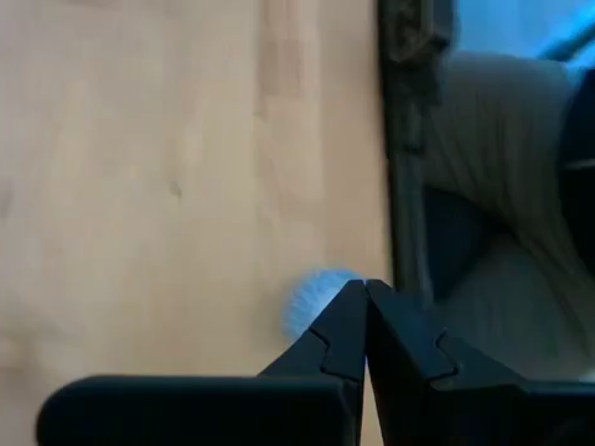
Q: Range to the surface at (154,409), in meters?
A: 0.036 meters
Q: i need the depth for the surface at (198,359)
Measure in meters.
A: 0.245 meters
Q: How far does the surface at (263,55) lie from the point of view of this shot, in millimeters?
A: 291 millimeters
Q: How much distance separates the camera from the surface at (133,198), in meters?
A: 0.249 meters
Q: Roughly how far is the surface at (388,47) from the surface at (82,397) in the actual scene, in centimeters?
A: 32.3 centimeters
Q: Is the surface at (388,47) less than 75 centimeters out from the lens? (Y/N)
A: Y
